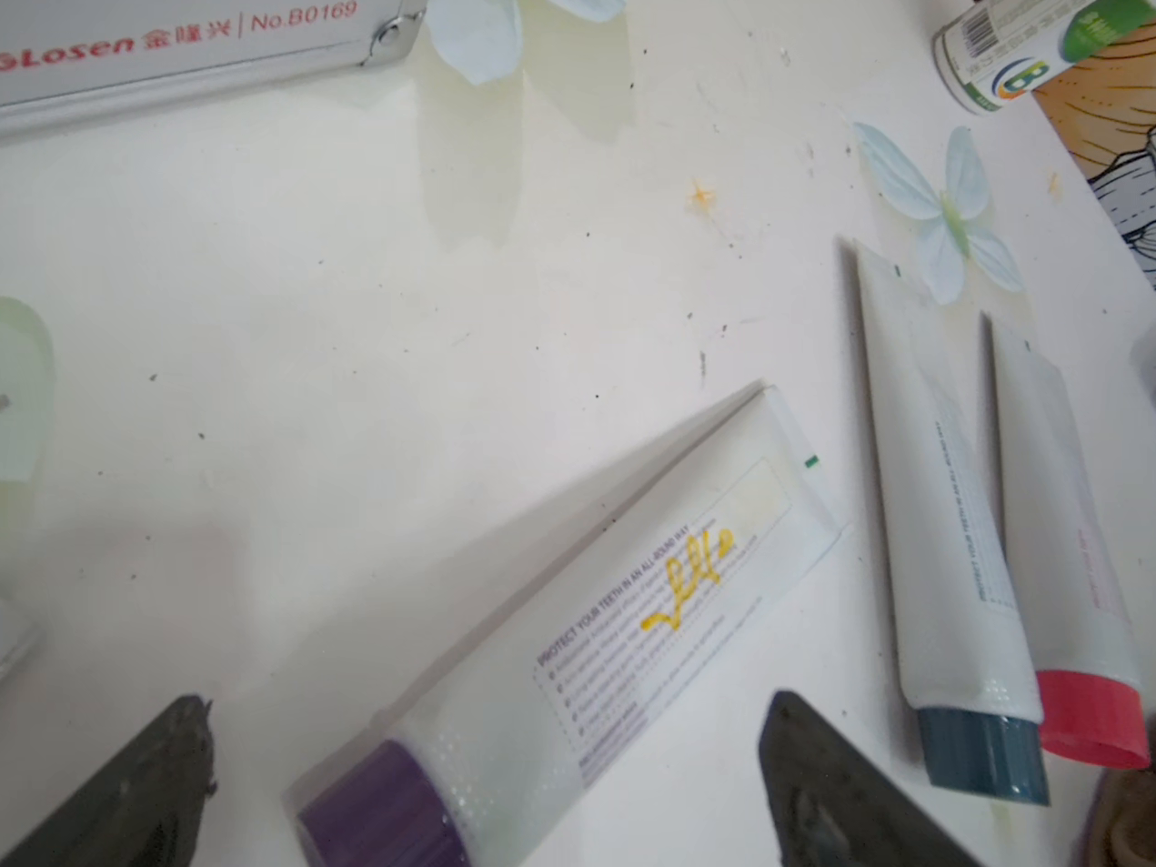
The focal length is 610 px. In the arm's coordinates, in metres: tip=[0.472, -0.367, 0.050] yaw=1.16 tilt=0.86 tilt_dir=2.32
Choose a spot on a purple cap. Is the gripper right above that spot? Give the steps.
Purple cap: pixel (387, 843)
Where the gripper would land: (446, 710)
Gap right in the picture ≈ -0.012 m
Gap up in the picture ≈ -0.017 m
Picture right, in the arm's axes = (cos(yaw), sin(yaw)) = (cos(1.16), sin(1.16)) = (0.399, 0.917)
Picture up, in the arm's axes = (-sin(yaw), cos(yaw)) = (-0.917, 0.399)
Move = gap right × picture right + gap up × picture up = -0.012 × (0.399, 0.917) + (-0.017) × (-0.917, 0.399) = (0.011, -0.018) m
Target = tip + move = (0.472, -0.367) + (0.011, -0.018) = (0.483, -0.385) m
Distance to move = √(0.011² + (-0.018)²) = 0.021 m
Lined up (within 0.02 m)? 0.021 ≥ 0.02, so no
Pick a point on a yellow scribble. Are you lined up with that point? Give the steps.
Yellow scribble: pixel (693, 585)
Where the gripper would land: (446, 710)
Gap right in the picture ≈ 0.065 m
Gap up in the picture ≈ 0.022 m
Picture right, in the arm's axes = (cos(yaw), sin(yaw)) = (cos(1.16), sin(1.16)) = (0.399, 0.917)
Picture up, in the arm's axes = (-sin(yaw), cos(yaw)) = (-0.917, 0.399)
Move = gap right × picture right + gap up × picture up = 0.065 × (0.399, 0.917) + 0.022 × (-0.917, 0.399) = (0.006, 0.068) m
Target = tip + move = (0.472, -0.367) + (0.006, 0.068) = (0.478, -0.299) m
Distance to move = √(0.006² + 0.068²) = 0.068 m
Lined up (within 0.02 m)? 0.068 ≥ 0.02, so no
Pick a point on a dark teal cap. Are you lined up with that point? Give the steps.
Dark teal cap: pixel (984, 756)
Where the gripper would land: (446, 710)
Gap right in the picture ≈ 0.153 m
Gap up in the picture ≈ -0.021 m
Picture right, in the arm's axes = (cos(yaw), sin(yaw)) = (cos(1.16), sin(1.16)) = (0.399, 0.917)
Picture up, in the arm's axes = (-sin(yaw), cos(yaw)) = (-0.917, 0.399)
Move = gap right × picture right + gap up × picture up = 0.153 × (0.399, 0.917) + (-0.021) × (-0.917, 0.399) = (0.080, 0.132) m
Target = tip + move = (0.472, -0.367) + (0.080, 0.132) = (0.552, -0.235) m
Distance to move = √(0.080² + 0.132²) = 0.154 m
Lined up (within 0.02 m)? 0.154 ≥ 0.02, so no
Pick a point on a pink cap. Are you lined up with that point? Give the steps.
Pink cap: pixel (1091, 721)
Where the gripper would land: (446, 710)
Gap right in the picture ≈ 0.213 m
Gap up in the picture ≈ -0.018 m
Picture right, in the arm's axes = (cos(yaw), sin(yaw)) = (cos(1.16), sin(1.16)) = (0.399, 0.917)
Picture up, in the arm's axes = (-sin(yaw), cos(yaw)) = (-0.917, 0.399)
Move = gap right × picture right + gap up × picture up = 0.213 × (0.399, 0.917) + (-0.018) × (-0.917, 0.399) = (0.101, 0.188) m
Target = tip + move = (0.472, -0.367) + (0.101, 0.188) = (0.573, -0.179) m
Distance to move = √(0.101² + 0.188²) = 0.213 m
Lined up (within 0.02 m)? 0.213 ≥ 0.02, so no
